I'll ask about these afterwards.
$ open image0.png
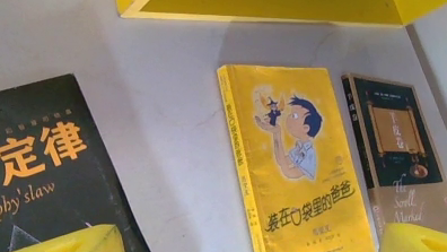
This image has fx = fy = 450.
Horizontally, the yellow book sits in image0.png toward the right.
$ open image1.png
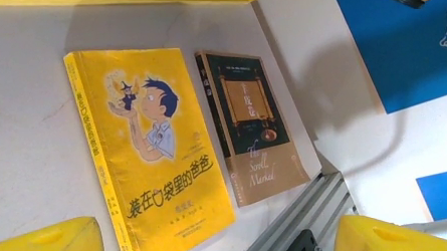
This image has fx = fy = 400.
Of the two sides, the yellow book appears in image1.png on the left.
